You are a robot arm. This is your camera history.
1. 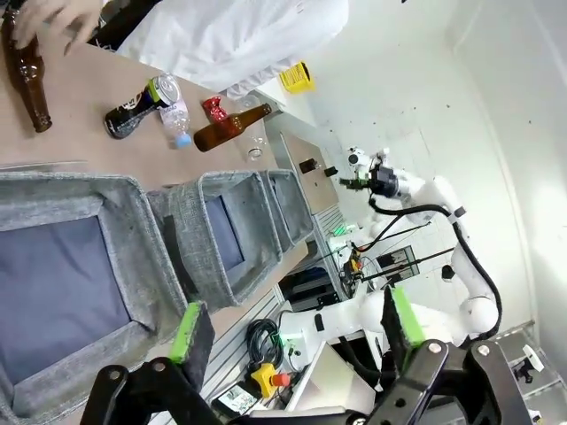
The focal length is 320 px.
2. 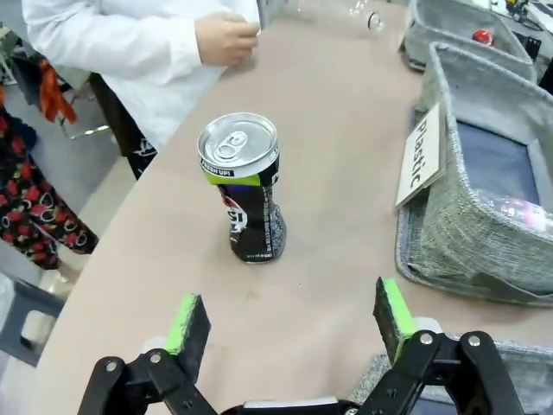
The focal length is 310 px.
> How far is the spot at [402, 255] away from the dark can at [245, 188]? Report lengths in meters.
0.17
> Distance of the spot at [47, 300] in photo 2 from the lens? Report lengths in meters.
0.92
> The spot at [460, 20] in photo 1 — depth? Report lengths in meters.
2.33
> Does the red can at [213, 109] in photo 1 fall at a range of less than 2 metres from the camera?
yep
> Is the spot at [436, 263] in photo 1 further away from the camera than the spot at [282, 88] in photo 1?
yep
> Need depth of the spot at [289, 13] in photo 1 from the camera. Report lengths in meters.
0.75
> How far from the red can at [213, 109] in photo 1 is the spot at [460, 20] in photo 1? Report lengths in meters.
2.90
